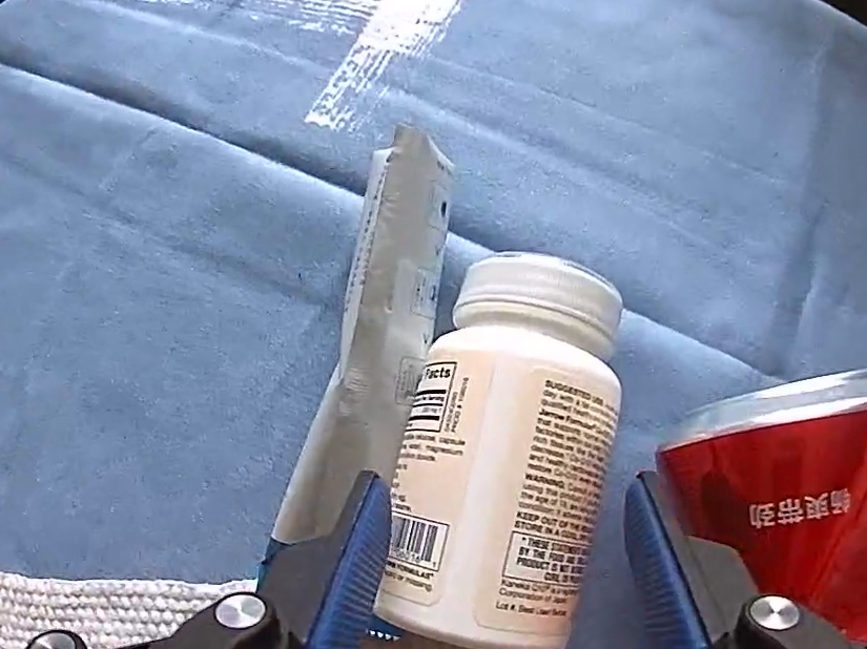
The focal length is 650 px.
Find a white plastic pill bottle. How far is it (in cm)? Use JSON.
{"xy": [508, 442], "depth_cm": 12.4}
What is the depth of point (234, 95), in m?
0.198
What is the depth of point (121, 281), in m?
0.179
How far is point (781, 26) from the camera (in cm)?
21.5
